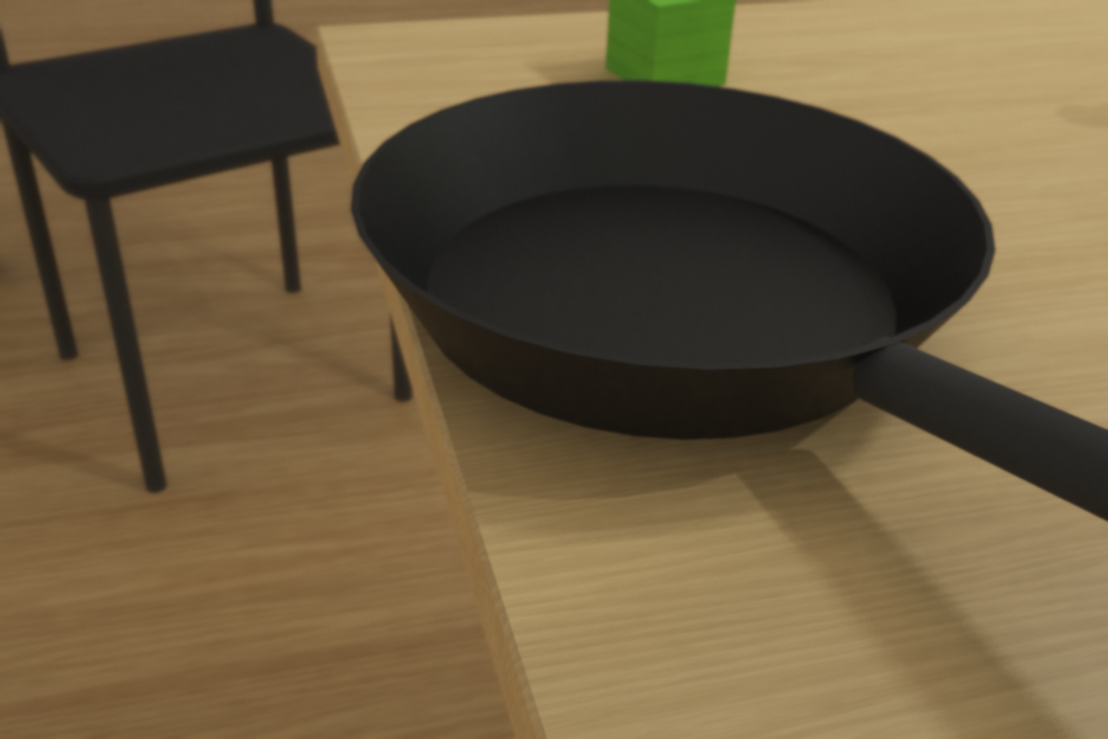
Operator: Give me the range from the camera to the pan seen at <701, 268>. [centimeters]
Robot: The pan seen at <701, 268> sits 47.8 centimetres from the camera.
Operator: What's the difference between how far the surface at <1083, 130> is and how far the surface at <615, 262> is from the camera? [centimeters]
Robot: The depth of the surface at <1083, 130> exceeds that of the surface at <615, 262> by 14.8 centimetres.
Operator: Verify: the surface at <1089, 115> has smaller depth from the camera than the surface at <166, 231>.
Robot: Yes.
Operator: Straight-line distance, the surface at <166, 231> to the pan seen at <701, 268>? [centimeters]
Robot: The direct distance between the surface at <166, 231> and the pan seen at <701, 268> works out to 186.8 centimetres.
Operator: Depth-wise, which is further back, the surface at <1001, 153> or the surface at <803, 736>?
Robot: Comparing how far the surface at <1001, 153> and the surface at <803, 736> are from the camera, the farther is the surface at <1001, 153>.
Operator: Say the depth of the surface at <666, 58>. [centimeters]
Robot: The surface at <666, 58> has a depth from the camera of 63.7 centimetres.
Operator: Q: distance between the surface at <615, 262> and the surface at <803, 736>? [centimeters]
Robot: From the surface at <615, 262> to the surface at <803, 736> it is 23.7 centimetres.
